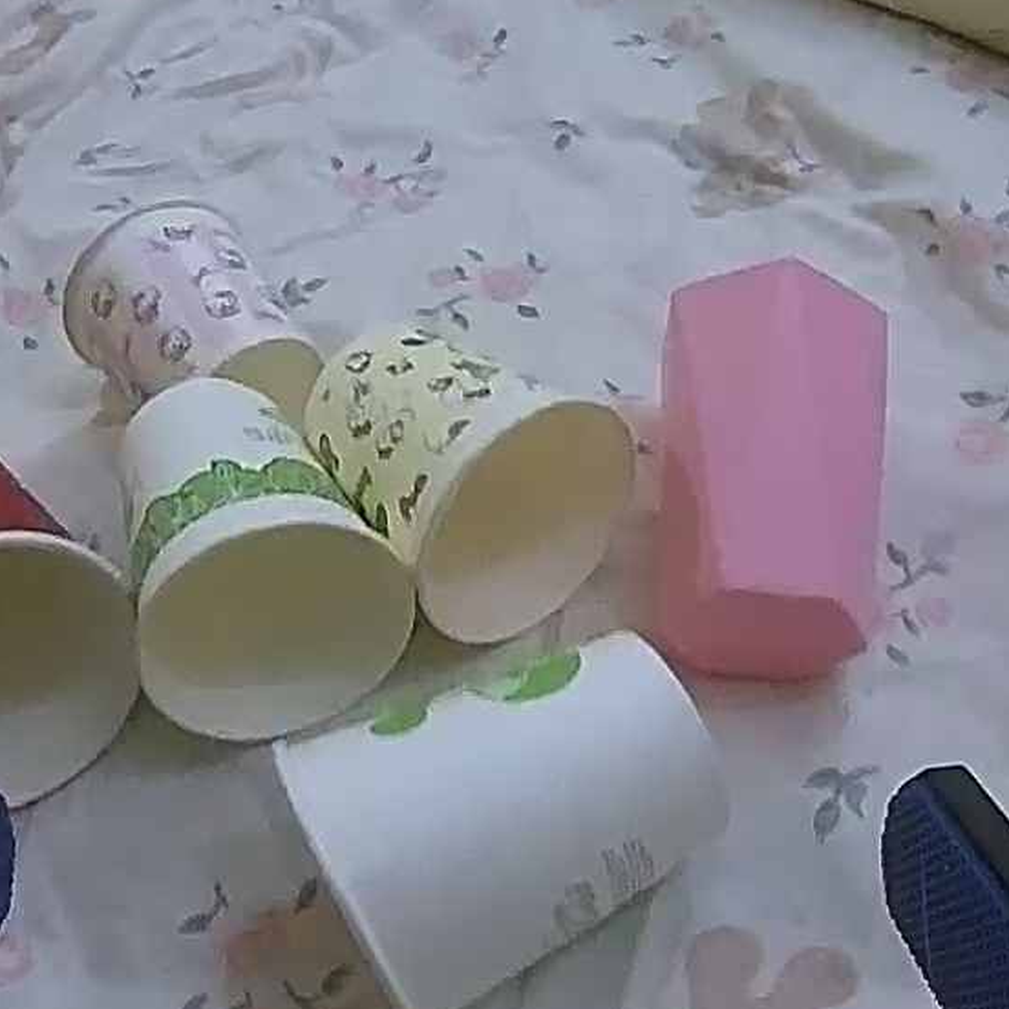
In which direction, rightward or leftward from the camera, would a sideways sweep of the yellow-patterned cup near (x=496, y=485) bring it into contact with the pink-patterned cup near (x=161, y=297)?
Leftward.
If this photo were flipped top to bottom, would the yellow-patterned cup near (x=496, y=485) appear to the left or right of the pink-patterned cup near (x=161, y=297)?
Right.
In image coordinates where y increases downward, which object has the bigger y value: the pink-patterned cup near (x=161, y=297) or the yellow-patterned cup near (x=496, y=485)?
The yellow-patterned cup.
